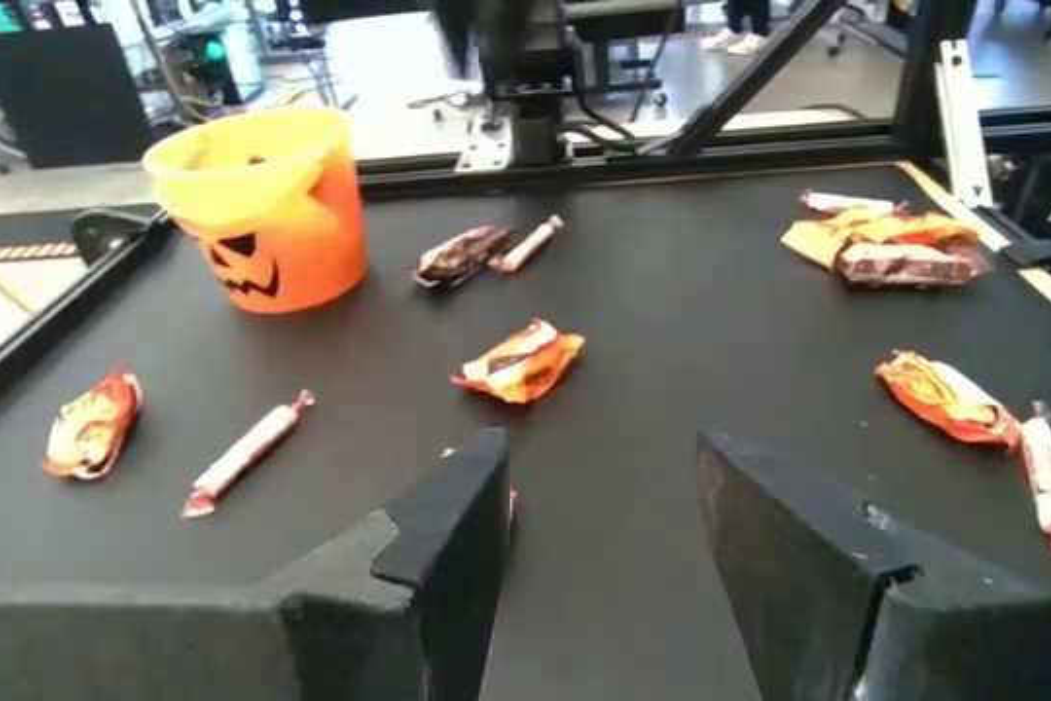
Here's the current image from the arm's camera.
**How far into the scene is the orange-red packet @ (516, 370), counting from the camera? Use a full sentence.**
Along the camera's viewing axis, the orange-red packet @ (516, 370) is 36.2 cm out.

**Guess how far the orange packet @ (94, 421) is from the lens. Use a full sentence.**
Measured from the camera, the orange packet @ (94, 421) is 36.0 cm away.

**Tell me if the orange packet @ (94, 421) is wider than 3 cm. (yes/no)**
yes

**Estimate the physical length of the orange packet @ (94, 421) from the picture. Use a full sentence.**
Measured end to end, the orange packet @ (94, 421) is approximately 7.3 cm.

